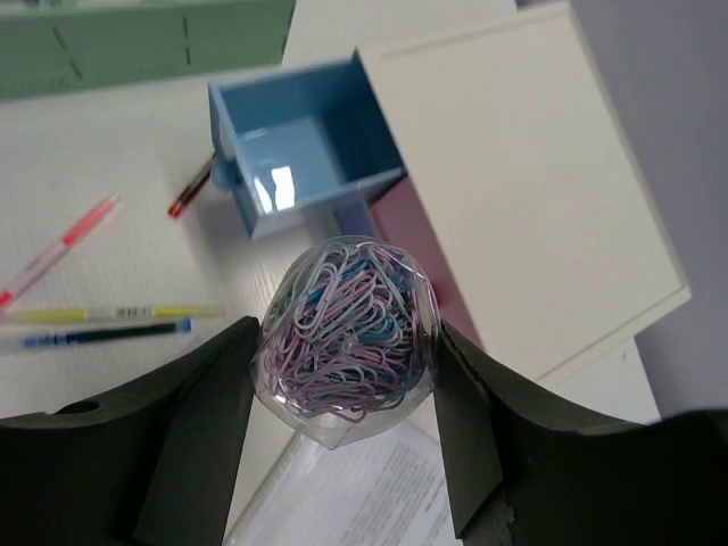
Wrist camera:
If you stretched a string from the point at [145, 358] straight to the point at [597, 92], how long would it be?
It comes to 38.4 cm.
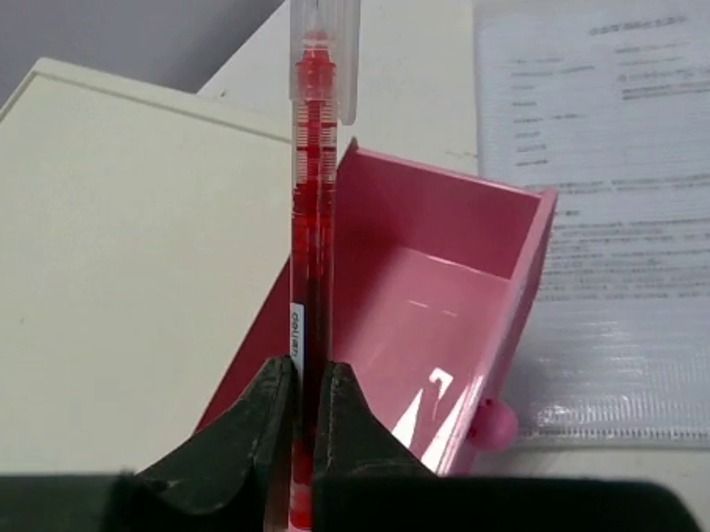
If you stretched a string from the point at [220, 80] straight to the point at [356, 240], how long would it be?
It comes to 27.4 cm.
